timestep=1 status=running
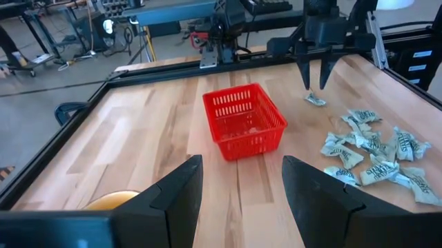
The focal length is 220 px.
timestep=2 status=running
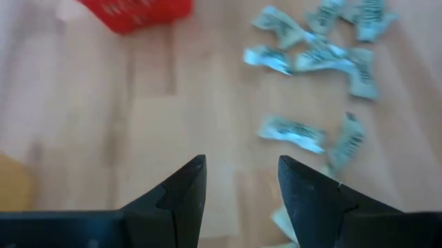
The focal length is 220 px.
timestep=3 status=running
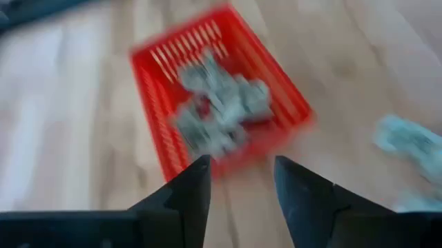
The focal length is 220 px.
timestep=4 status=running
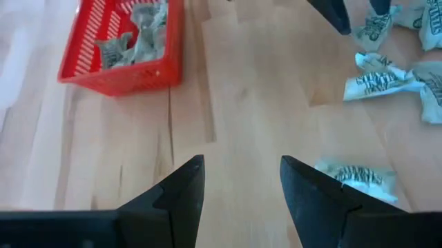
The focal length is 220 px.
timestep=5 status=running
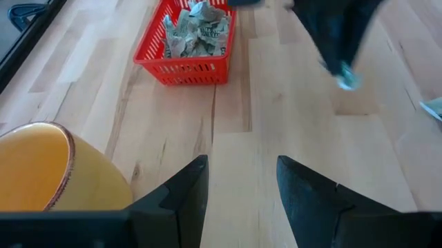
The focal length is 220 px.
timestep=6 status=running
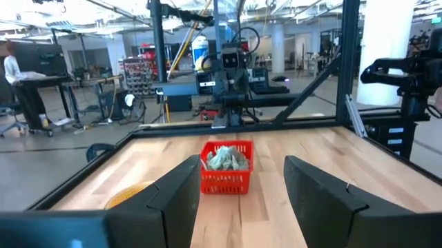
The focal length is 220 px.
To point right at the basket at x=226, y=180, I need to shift 0.6 cm to the left and 14.5 cm down.
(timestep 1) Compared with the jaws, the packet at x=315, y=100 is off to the right.
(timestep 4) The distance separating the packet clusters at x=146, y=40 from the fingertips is 20.6 cm.
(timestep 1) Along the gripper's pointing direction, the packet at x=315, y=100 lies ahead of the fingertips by 35.4 cm.
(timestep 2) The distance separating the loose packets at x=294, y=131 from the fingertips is 9.6 cm.
